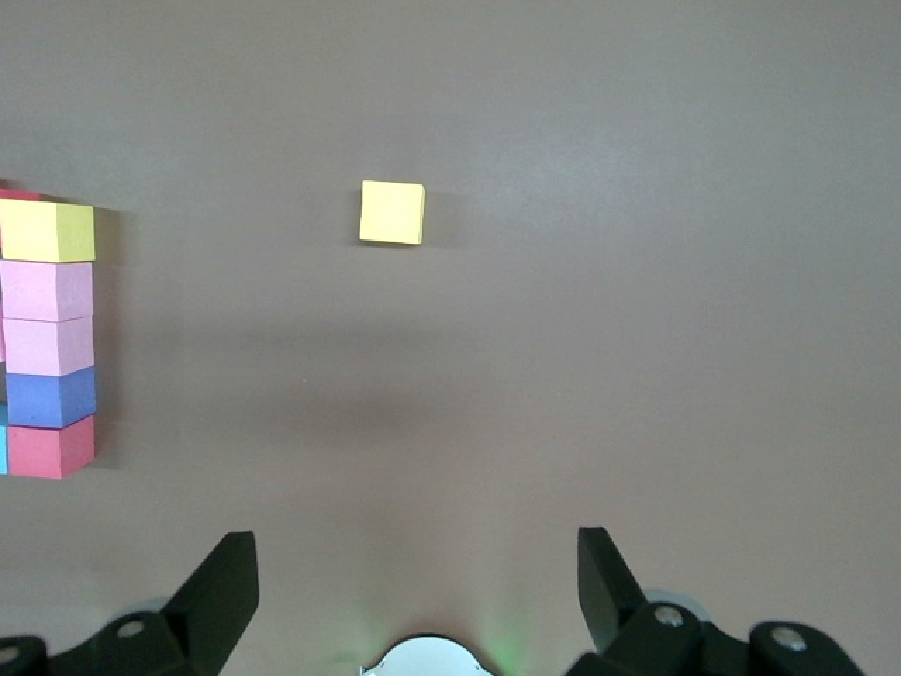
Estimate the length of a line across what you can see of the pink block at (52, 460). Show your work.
Real size ≈ 5.8 cm
Edges: (49, 429), (55, 478)
Apparent size = √((55 - 49)² + (478 - 429)²) = 49 px
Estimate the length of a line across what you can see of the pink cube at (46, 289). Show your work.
Real size ≈ 6.2 cm
Edges: (46, 262), (46, 320)
Apparent size = 320 - 262 = 58 px
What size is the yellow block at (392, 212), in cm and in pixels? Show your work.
Real size ≈ 6.2 cm
Edges: (362, 210), (422, 214)
Apparent size = √((422 - 362)² + (214 - 210)²) = 60 px
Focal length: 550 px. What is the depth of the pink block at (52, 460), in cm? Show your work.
Distance from the camera = focal length · real size / apparent size = 550 · 5.8 / 49 = 65.1 cm
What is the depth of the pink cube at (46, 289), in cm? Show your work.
Distance from the camera = focal length · real size / apparent size = 550 · 6.2 / 58 = 58.8 cm
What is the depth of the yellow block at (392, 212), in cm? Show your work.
Distance from the camera = focal length · real size / apparent size = 550 · 6.2 / 60 = 56.8 cm
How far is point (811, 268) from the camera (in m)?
0.62
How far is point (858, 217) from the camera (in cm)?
61.2
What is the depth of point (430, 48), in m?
0.59
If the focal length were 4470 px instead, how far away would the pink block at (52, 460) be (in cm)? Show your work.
Distance from the camera = focal length · real size / apparent size = 4470 · 5.8 / 49 = 529.1 cm
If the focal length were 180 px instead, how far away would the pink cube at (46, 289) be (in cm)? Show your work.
Distance from the camera = focal length · real size / apparent size = 180 · 6.2 / 58 = 19.2 cm
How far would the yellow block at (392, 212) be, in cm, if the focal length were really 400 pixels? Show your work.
Distance from the camera = focal length · real size / apparent size = 400 · 6.2 / 60 = 41.3 cm
